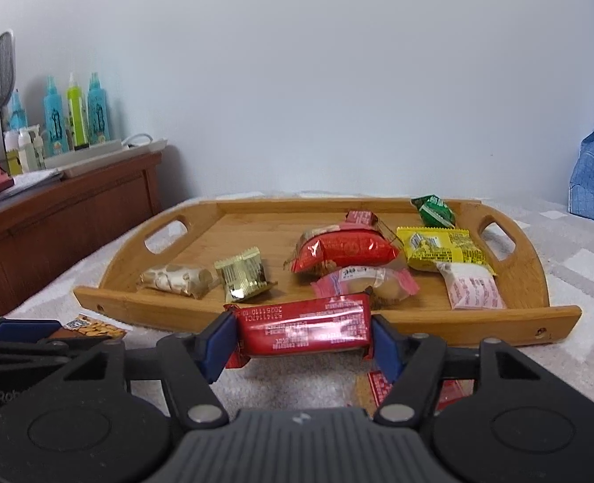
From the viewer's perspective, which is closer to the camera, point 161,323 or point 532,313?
point 532,313

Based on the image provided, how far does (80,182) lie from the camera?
42.9 cm

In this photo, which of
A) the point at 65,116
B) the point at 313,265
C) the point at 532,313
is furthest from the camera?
the point at 65,116

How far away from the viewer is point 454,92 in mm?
529

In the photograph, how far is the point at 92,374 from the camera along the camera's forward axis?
7.4cm

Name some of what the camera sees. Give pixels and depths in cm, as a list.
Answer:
- wooden tray (461,316): 16.8 cm
- red snack bar (306,325): 13.5 cm

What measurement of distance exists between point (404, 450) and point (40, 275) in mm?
504

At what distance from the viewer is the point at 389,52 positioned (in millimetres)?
530

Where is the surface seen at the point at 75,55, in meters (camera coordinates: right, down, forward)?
(-0.626, -0.519, 0.662)

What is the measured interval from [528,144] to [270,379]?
652 millimetres

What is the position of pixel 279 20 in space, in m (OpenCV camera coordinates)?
(-0.037, -0.436, 0.547)

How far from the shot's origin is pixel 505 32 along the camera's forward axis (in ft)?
1.470

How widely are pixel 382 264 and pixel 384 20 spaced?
516 mm

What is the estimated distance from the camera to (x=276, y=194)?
2.014 feet

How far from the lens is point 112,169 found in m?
0.498

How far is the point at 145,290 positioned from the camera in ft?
0.862

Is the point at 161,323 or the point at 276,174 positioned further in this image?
the point at 276,174

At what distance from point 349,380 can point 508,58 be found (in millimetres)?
649
